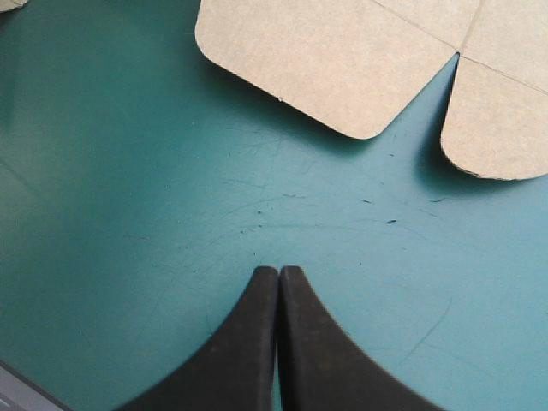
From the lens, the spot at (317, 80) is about 26.4 cm away.
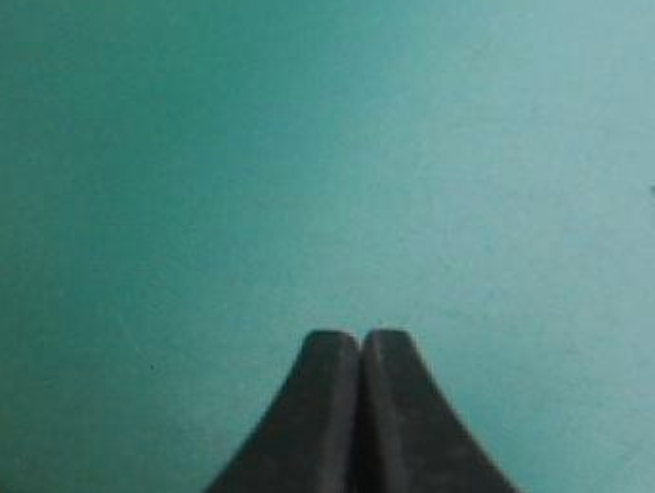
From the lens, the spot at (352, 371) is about 10.6 cm away.
